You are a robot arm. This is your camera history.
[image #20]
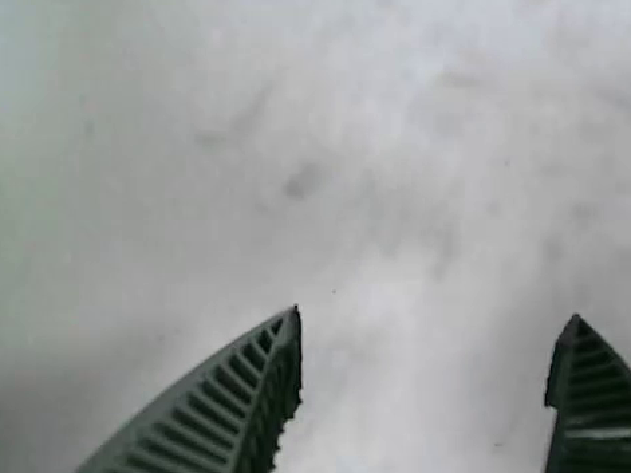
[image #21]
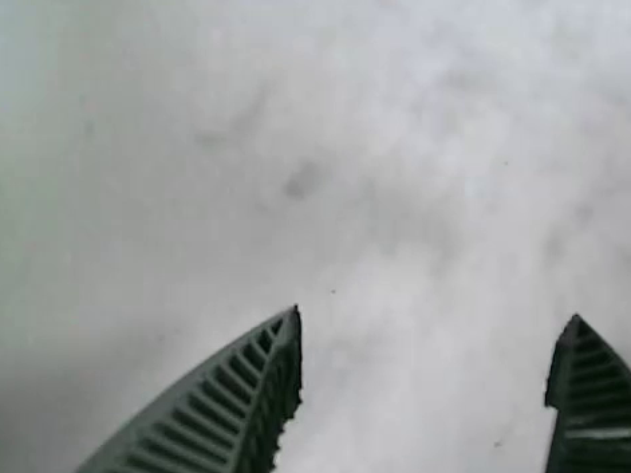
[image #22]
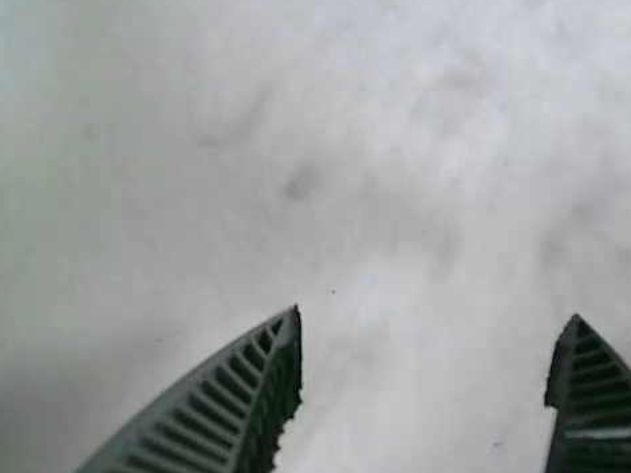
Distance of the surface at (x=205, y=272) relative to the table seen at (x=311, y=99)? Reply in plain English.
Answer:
Around 4.9 cm.
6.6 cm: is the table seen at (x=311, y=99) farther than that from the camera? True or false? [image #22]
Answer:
True
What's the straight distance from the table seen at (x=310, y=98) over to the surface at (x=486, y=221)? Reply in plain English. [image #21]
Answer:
5.2 cm or so.
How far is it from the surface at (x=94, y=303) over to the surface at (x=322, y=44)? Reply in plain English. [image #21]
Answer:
Best guess: 8.4 cm.
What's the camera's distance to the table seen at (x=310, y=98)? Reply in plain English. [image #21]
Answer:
Somewhere near 14.7 cm.
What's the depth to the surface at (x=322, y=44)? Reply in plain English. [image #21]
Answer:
Looks like 14.7 cm.
